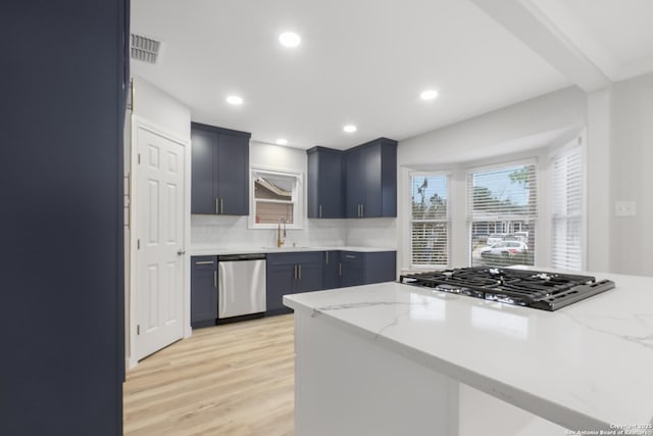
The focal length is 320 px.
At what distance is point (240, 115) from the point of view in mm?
3707

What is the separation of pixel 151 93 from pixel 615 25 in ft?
11.9

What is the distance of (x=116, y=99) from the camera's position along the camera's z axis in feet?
2.41

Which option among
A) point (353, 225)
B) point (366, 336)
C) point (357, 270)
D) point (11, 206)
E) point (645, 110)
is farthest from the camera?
point (353, 225)

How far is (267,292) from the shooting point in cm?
418

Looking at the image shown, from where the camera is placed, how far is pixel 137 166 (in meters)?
2.78

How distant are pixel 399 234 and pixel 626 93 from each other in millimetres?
2844

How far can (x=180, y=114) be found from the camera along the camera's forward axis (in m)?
3.34

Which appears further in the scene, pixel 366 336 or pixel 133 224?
pixel 133 224

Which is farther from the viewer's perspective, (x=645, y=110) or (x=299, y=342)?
(x=645, y=110)

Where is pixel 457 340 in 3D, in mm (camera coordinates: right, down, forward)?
(291, 272, 704)

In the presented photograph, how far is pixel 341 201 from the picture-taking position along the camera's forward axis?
5293 millimetres

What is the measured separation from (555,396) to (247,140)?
4.35 m

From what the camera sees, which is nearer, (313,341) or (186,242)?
(313,341)

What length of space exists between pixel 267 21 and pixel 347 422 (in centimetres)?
222

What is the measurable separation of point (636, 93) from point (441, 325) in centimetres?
310

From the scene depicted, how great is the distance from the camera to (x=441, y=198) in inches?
184

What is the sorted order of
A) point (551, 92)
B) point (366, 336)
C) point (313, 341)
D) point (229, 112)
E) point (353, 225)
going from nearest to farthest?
1. point (366, 336)
2. point (313, 341)
3. point (551, 92)
4. point (229, 112)
5. point (353, 225)

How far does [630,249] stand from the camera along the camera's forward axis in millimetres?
2566

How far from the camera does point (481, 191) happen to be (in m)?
4.32

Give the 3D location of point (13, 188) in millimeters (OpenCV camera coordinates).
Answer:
(-588, -56, 595)

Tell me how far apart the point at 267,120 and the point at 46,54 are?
3.37 meters

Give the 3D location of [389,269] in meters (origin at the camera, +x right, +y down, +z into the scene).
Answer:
(0.93, 0.75, 4.67)
